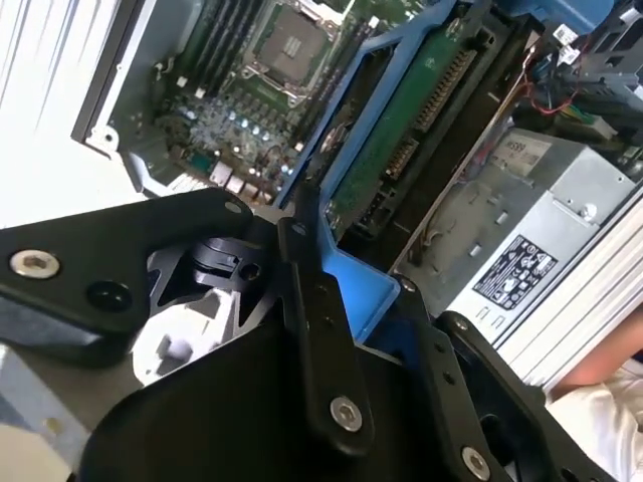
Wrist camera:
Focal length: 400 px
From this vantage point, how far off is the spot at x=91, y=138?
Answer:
About 302 mm.
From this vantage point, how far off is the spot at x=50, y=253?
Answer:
About 70 mm.
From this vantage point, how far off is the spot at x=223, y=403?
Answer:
About 66 mm.
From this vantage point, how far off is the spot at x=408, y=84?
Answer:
About 143 mm.
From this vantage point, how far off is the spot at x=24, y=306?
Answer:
About 60 mm.
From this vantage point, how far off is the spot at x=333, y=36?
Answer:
About 412 mm.
